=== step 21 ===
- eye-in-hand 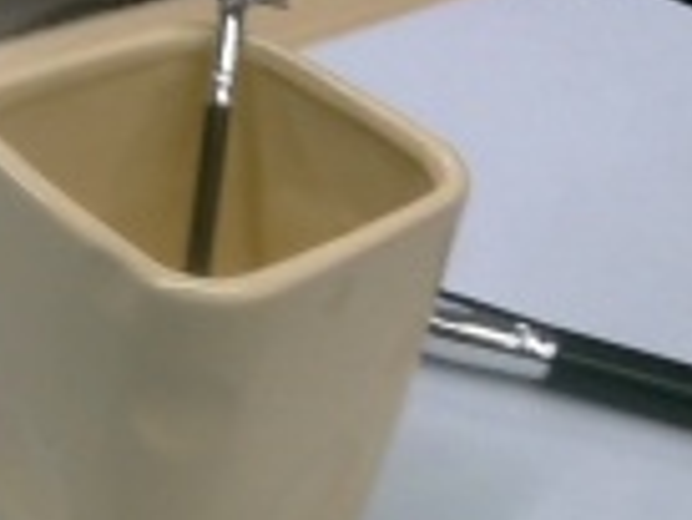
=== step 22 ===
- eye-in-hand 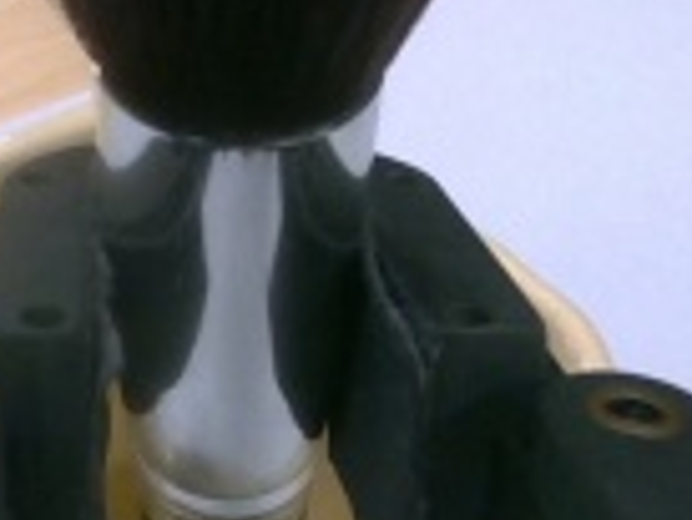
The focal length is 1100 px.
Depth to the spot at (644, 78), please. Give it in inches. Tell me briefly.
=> Roughly 16.3 inches.
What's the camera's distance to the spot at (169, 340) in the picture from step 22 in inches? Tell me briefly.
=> 3.5 inches, roughly.
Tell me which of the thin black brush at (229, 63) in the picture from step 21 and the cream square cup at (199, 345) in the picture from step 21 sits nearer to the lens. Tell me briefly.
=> Looks like the cream square cup.
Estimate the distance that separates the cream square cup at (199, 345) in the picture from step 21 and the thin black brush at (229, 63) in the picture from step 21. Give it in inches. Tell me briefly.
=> About 3.4 inches apart.
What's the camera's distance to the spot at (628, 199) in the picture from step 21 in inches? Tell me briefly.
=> About 17.3 inches from the camera.
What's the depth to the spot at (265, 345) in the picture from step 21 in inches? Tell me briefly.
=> Approximately 7.2 inches.
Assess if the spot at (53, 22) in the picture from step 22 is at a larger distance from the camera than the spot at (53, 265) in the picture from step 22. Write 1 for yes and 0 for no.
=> 1
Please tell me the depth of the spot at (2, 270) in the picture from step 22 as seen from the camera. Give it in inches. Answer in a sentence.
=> The spot at (2, 270) in the picture from step 22 sits about 3.2 inches away.
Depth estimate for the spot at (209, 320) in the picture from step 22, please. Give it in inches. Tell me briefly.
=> Maybe 3.4 inches.
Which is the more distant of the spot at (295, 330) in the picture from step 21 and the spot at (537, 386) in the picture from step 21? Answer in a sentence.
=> My answer is the spot at (537, 386) in the picture from step 21.
